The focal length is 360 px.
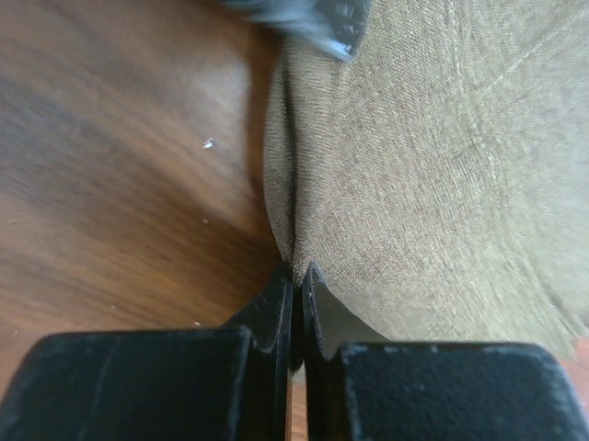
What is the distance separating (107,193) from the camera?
132mm

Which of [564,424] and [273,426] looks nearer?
[564,424]

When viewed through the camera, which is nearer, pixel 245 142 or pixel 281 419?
pixel 281 419

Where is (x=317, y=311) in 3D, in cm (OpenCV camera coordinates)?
(0.4, 2.1, 9.1)

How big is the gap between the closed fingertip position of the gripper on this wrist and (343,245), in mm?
26

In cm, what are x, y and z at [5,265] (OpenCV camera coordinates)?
(-10.7, 1.4, 12.9)

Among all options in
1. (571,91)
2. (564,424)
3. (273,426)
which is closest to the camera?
(564,424)

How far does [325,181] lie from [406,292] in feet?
0.26

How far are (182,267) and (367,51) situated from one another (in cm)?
11.4

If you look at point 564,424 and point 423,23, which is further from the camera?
point 423,23

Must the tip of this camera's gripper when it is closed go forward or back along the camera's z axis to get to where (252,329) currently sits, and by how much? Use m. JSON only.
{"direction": "back", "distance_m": 0.070}

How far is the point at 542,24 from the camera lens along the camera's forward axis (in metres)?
0.16

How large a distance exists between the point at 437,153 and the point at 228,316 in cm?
12.1

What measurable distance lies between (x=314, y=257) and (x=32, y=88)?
11.6 centimetres

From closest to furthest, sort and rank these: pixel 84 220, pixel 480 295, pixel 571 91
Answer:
1. pixel 84 220
2. pixel 571 91
3. pixel 480 295

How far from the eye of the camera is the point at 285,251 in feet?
0.50

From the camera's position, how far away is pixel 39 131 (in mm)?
119

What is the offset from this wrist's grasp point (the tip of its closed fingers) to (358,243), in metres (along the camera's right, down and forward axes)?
(0.027, -0.010, 0.017)

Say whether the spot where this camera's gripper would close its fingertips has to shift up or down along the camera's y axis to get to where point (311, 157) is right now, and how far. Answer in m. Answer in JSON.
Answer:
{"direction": "up", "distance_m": 0.045}

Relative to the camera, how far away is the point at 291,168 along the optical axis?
0.469ft

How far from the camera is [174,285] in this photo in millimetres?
152

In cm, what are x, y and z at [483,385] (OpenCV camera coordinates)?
(1.6, 1.4, 3.1)

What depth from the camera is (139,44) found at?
0.389 feet

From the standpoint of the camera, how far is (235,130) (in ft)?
0.45

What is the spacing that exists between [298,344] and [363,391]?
80 millimetres

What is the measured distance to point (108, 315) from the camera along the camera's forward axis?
0.485 feet

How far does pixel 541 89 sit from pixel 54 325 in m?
0.24
